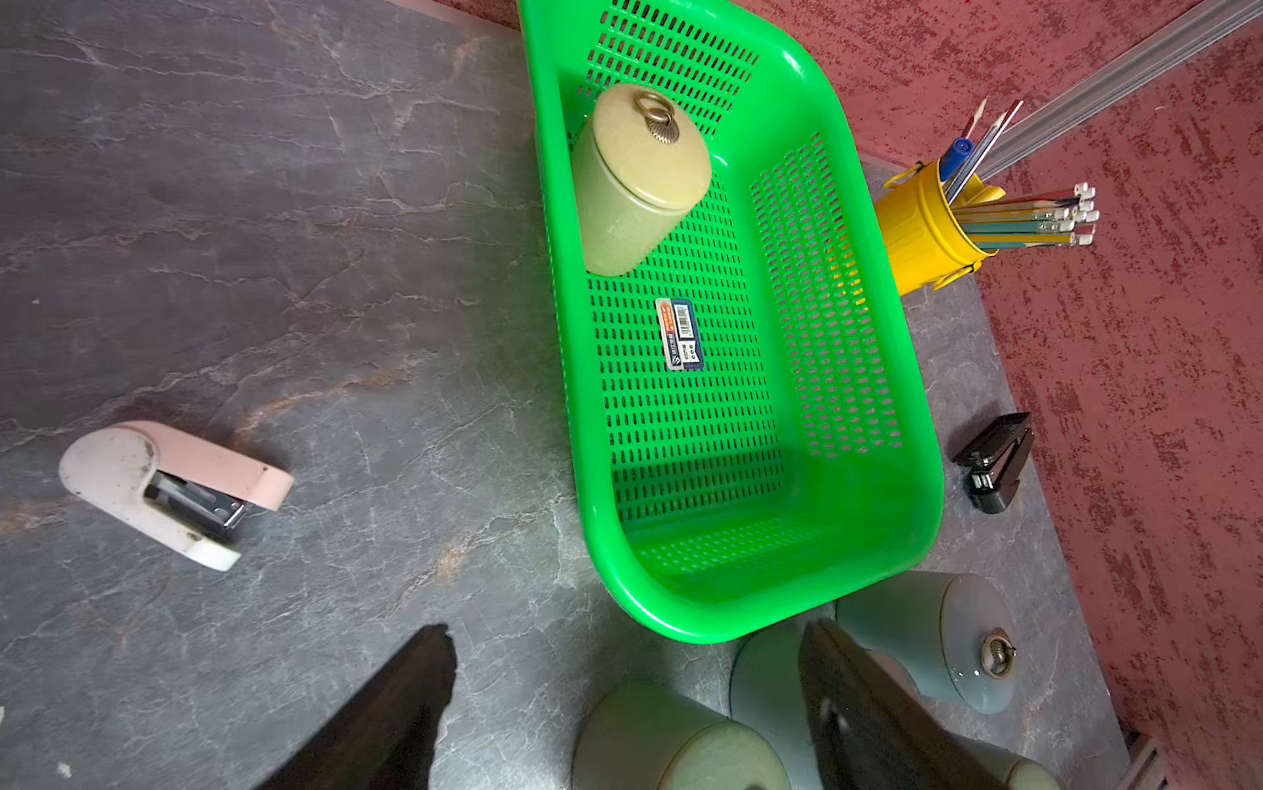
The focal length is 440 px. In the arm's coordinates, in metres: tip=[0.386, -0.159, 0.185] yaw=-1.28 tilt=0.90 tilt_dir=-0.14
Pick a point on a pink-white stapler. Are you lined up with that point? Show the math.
Pink-white stapler: at (155, 475)
Where the gripper would land if it went straight down: (476, 587)
Offset right in the picture ≈ -0.135 m
Offset up in the picture ≈ 0.046 m
Picture right, in the arm's axes = (cos(yaw), sin(yaw)) = (cos(-1.28), sin(-1.28)) = (0.287, -0.958)
Picture up, in the arm's axes = (-sin(yaw), cos(yaw)) = (0.958, 0.287)
Move = offset right · picture right + offset up · picture up = -0.135 · (0.287, -0.958) + 0.046 · (0.958, 0.287) = (0.005, 0.143) m
Target = tip + move = (0.386, -0.159) + (0.005, 0.143) = (0.391, -0.016) m
Length of the move = √(0.005² + 0.143²) = 0.143 m
Lined up (within 0.02 m)? 0.143 ≥ 0.02, so no
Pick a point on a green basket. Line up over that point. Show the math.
Green basket: at (760, 470)
Where the gripper would land if it went straight down: (476, 587)
Offset right in the picture ≈ 0.212 m
Offset up in the picture ≈ 0.074 m
Picture right, in the arm's axes = (cos(yaw), sin(yaw)) = (cos(-1.28), sin(-1.28)) = (0.287, -0.958)
Picture up, in the arm's axes = (-sin(yaw), cos(yaw)) = (0.958, 0.287)
Move = offset right · picture right + offset up · picture up = 0.212 · (0.287, -0.958) + 0.074 · (0.958, 0.287) = (0.132, -0.182) m
Target = tip + move = (0.386, -0.159) + (0.132, -0.182) = (0.518, -0.341) m
Length of the move = √(0.132² + (-0.182)²) = 0.225 m
Lined up before moving (within 0.02 m)? 0.225 ≥ 0.02, so no
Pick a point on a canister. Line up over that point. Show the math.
Canister: at (642, 157)
Where the gripper would land if it went straight down: (476, 587)
Offset right in the picture ≈ 0.049 m
Offset up in the picture ≈ 0.211 m
Picture right, in the arm's axes = (cos(yaw), sin(yaw)) = (cos(-1.28), sin(-1.28)) = (0.287, -0.958)
Picture up, in the arm's axes = (-sin(yaw), cos(yaw)) = (0.958, 0.287)
Move = offset right · picture right + offset up · picture up = 0.049 · (0.287, -0.958) + 0.211 · (0.958, 0.287) = (0.216, 0.014) m
Target = tip + move = (0.386, -0.159) + (0.216, 0.014) = (0.602, -0.145) m
Length of the move = √(0.216² + 0.014²) = 0.216 m
Lined up before moving (within 0.02 m)? 0.216 ≥ 0.02, so no
